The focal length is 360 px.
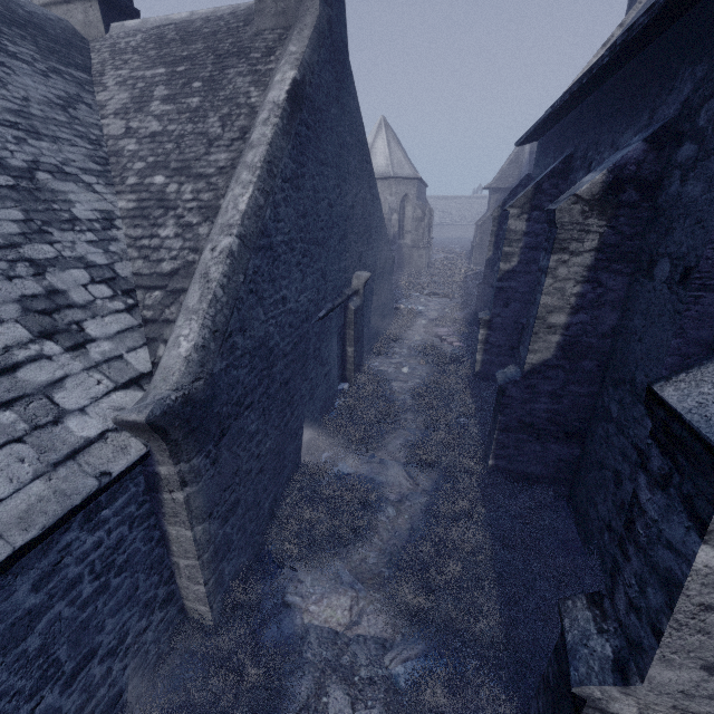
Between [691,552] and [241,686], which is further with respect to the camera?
[241,686]

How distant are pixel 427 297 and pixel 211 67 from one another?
17.5 metres

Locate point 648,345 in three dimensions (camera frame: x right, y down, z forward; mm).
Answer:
(3617, -145, 4426)

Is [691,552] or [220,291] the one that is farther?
[220,291]

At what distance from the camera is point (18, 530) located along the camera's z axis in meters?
2.41

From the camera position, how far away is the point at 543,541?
5.76 m

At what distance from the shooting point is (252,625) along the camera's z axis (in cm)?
441

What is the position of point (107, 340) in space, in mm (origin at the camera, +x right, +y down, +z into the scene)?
(-2657, -172, 3805)

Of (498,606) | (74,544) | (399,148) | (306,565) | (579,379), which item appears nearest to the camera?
(74,544)

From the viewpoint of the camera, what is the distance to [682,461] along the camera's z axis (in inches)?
75.1

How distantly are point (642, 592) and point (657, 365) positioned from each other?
302cm

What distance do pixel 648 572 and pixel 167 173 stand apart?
23.1 ft

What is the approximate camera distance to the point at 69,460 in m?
2.88

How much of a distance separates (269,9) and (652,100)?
6.87m

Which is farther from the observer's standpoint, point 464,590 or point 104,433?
point 464,590

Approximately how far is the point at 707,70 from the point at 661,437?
14.5 feet

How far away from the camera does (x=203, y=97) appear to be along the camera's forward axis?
6.27 m

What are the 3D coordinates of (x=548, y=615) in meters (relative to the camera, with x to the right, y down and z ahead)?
(2.38, 3.21, 4.44)

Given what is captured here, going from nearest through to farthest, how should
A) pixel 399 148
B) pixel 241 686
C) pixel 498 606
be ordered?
pixel 241 686 → pixel 498 606 → pixel 399 148

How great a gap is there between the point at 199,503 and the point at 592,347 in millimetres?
5853

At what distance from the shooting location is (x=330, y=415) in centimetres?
895

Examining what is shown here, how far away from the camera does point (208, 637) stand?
13.9 ft

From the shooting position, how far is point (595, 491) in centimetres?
545
